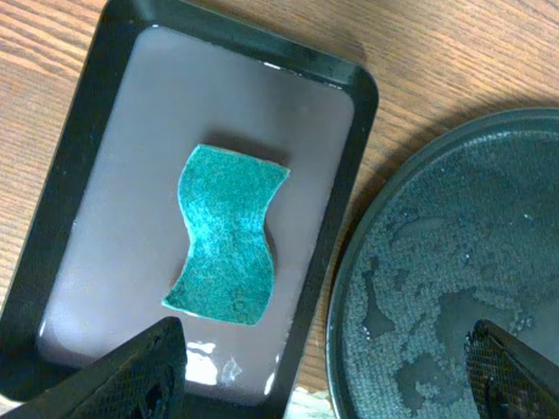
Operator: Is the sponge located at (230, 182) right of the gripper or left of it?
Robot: Left.
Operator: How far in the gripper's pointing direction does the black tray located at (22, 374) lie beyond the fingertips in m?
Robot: 0.108 meters.
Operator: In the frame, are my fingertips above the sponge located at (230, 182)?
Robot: No.
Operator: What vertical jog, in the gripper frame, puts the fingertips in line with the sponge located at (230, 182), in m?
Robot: 0.035 meters down.
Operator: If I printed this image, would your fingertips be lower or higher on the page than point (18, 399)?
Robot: Higher.
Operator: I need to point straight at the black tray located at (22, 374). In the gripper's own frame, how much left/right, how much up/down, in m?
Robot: 0.197 meters to the left and 0.142 meters down.
